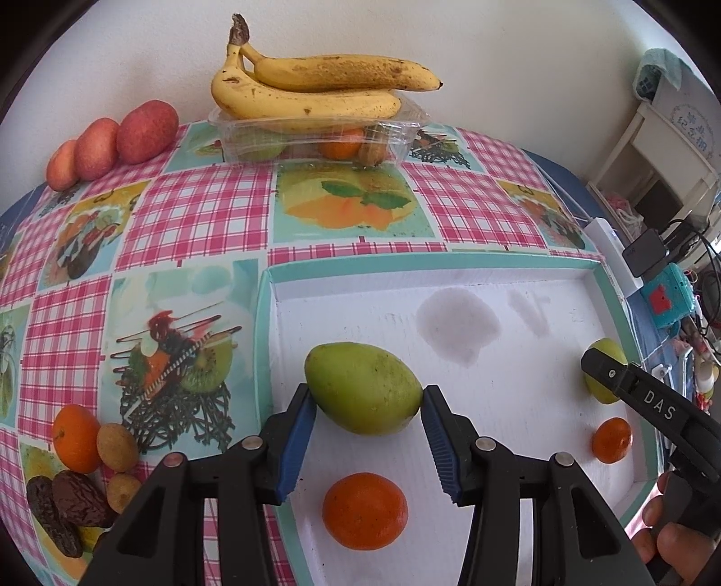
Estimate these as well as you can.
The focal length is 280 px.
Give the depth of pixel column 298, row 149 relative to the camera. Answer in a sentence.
The camera sees pixel column 298, row 149 at a depth of 200 millimeters.
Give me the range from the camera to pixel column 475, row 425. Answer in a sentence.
Looking through the camera, pixel column 475, row 425 is about 137 millimeters away.
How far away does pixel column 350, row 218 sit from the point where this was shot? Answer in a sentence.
Pixel column 350, row 218 lies at roughly 184 millimeters from the camera.
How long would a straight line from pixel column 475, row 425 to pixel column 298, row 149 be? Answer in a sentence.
The distance of pixel column 475, row 425 from pixel column 298, row 149 is about 242 millimeters.
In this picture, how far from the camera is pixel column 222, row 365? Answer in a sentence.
The camera depth at pixel column 222, row 365 is 131 millimeters.
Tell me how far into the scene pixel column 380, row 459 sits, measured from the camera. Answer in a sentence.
Judging by eye, pixel column 380, row 459 is 122 millimeters from the camera.
